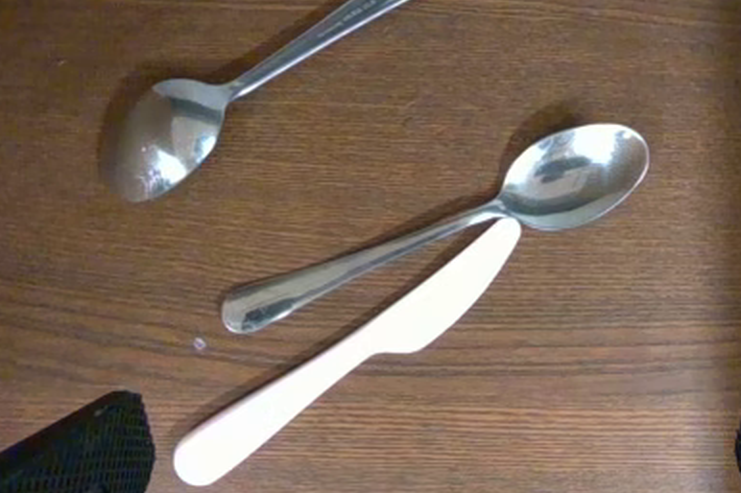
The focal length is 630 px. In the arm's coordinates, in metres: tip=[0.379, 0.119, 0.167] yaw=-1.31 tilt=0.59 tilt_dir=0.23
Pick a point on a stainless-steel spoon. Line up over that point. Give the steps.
Stainless-steel spoon: pixel (573, 177)
Going straight down, the gripper lands at: (436, 337)
Offset right in the image ≈ 0.059 m
Offset up in the image ≈ 0.071 m
Image right, in the arm's axes = (cos(yaw), sin(yaw)) = (cos(-1.31), sin(-1.31)) = (0.258, -0.966)
Image up, in the arm's axes = (-sin(yaw), cos(yaw)) = (0.966, 0.258)
Move = offset right · image right + offset up · image up = 0.059 · (0.258, -0.966) + 0.071 · (0.966, 0.258) = (0.084, -0.039) m
Target = tip + move = (0.379, 0.119) + (0.084, -0.039) = (0.463, 0.080) m
Length of the move = √(0.084² + (-0.039)²) = 0.093 m
Lined up before moving (within 0.02 m)? 0.093 ≥ 0.02, so no
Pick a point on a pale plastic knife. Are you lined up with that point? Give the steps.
Pale plastic knife: pixel (352, 359)
Going straight down, the gripper lands at: (436, 337)
Offset right in the image ≈ -0.036 m
Offset up in the image ≈ -0.010 m
Image right, in the arm's axes = (cos(yaw), sin(yaw)) = (cos(-1.31), sin(-1.31)) = (0.258, -0.966)
Image up, in the arm's axes = (-sin(yaw), cos(yaw)) = (0.966, 0.258)
Move = offset right · image right + offset up · image up = -0.036 · (0.258, -0.966) + (-0.010) · (0.966, 0.258) = (-0.019, 0.032) m
Target = tip + move = (0.379, 0.119) + (-0.019, 0.032) = (0.360, 0.151) m
Length of the move = √((-0.019)² + 0.032²) = 0.037 m
Lined up (within 0.02 m)? 0.037 ≥ 0.02, so no
